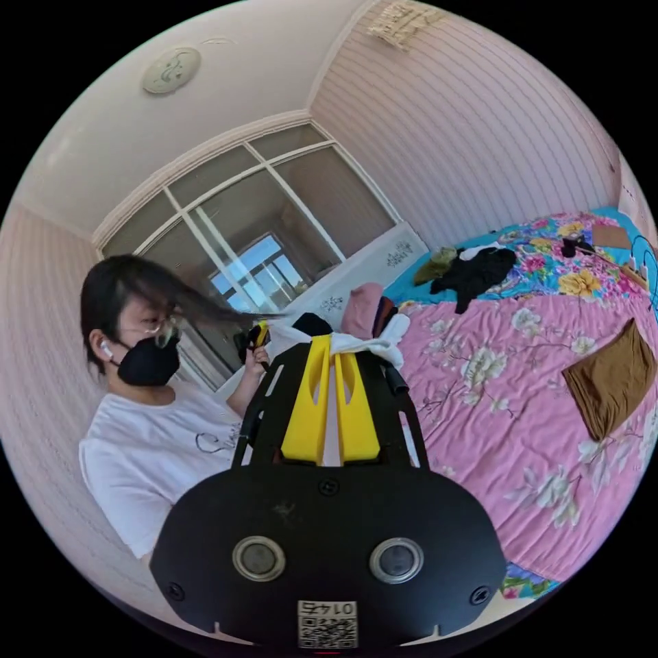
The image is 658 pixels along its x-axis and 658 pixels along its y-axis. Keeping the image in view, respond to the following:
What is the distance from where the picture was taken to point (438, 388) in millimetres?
539

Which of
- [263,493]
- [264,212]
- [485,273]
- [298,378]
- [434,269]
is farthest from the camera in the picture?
[264,212]

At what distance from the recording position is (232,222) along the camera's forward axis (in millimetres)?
1335

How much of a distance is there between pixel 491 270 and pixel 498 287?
5.35 inches

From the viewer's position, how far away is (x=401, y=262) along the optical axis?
167.3 cm

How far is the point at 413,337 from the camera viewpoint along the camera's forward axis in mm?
843

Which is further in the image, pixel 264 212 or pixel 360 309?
pixel 264 212

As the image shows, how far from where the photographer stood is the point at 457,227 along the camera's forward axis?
4.407 feet

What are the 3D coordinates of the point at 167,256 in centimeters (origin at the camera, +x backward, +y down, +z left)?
(-119.3, -66.3, 136.2)

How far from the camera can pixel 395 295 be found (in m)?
1.443

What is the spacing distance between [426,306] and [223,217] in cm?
168.4

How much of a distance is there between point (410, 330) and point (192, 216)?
6.132 feet

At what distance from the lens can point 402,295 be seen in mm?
1345

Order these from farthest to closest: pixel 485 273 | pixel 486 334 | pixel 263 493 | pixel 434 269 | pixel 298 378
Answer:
pixel 434 269 > pixel 485 273 > pixel 486 334 > pixel 298 378 > pixel 263 493

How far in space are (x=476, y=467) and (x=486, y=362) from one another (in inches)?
12.77

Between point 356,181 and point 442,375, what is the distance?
2.117m

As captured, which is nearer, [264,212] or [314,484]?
[314,484]

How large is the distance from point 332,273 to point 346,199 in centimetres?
91.4

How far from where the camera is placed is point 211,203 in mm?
1237

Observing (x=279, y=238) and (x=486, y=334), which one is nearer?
(x=486, y=334)

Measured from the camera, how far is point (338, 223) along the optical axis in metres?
1.670

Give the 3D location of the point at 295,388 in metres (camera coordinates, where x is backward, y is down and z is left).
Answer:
(-0.081, 0.023, 0.015)

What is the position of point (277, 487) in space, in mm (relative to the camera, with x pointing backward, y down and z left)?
(-43, 42, 14)
